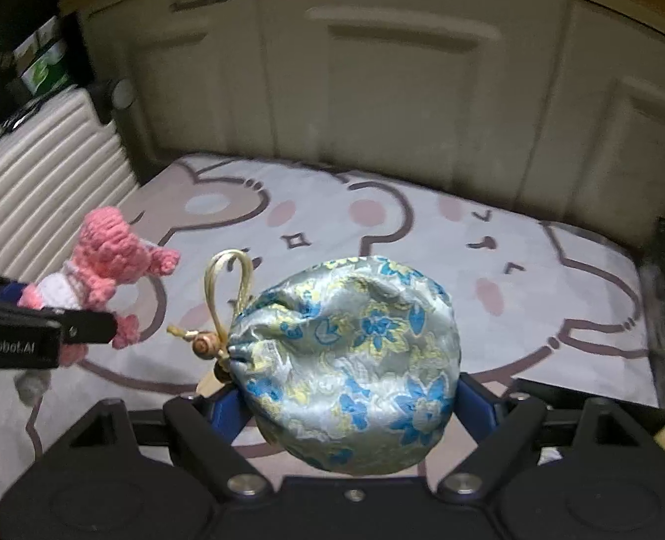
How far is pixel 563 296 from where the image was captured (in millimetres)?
350

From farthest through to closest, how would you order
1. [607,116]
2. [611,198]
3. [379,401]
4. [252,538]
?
[611,198] > [607,116] > [379,401] > [252,538]

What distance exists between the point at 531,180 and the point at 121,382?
517mm

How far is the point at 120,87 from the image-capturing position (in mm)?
439

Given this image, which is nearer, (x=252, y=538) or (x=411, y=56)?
(x=252, y=538)

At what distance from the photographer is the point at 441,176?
1.519 feet

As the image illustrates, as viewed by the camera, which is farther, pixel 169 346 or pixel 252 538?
pixel 169 346

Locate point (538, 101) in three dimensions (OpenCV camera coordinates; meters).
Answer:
(0.225, -0.192, 0.334)

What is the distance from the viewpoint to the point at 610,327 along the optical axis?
0.319 metres

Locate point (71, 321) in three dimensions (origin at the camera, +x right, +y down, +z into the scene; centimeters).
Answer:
(-13.2, 2.4, 15.1)

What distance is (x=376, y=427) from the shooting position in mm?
111

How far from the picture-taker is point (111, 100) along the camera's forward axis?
1.420 ft

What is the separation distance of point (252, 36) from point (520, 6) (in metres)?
0.320

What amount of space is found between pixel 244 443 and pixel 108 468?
23.6 centimetres

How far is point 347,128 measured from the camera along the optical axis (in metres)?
0.464

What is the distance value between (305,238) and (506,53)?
0.307 m

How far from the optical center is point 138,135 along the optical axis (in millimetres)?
597
